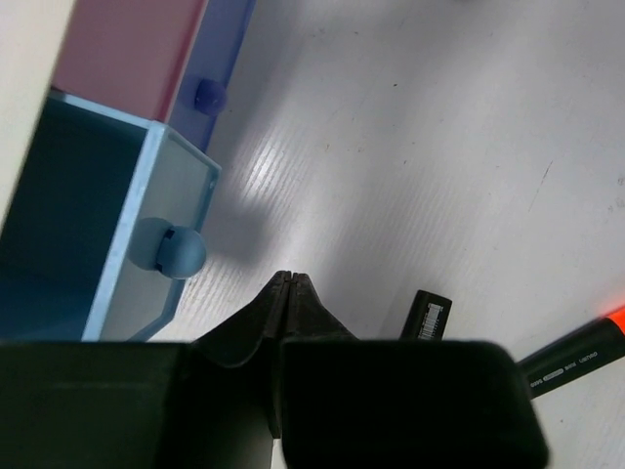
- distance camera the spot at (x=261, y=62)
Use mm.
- about 252 mm
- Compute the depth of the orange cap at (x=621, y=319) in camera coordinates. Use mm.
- about 252 mm
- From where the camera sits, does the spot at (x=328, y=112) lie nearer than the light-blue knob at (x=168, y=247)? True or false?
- false
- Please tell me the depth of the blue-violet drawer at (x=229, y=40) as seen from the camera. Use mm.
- about 231 mm
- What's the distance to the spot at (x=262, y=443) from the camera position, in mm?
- about 70 mm
